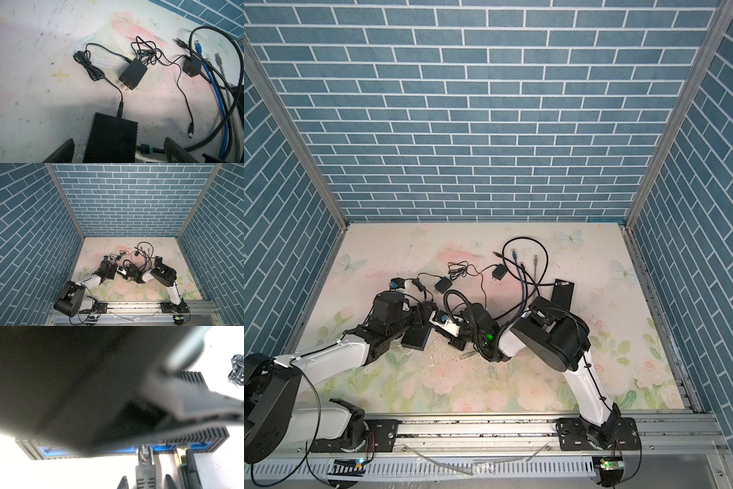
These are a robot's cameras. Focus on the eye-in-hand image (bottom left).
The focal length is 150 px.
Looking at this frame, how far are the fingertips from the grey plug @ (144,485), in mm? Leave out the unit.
3

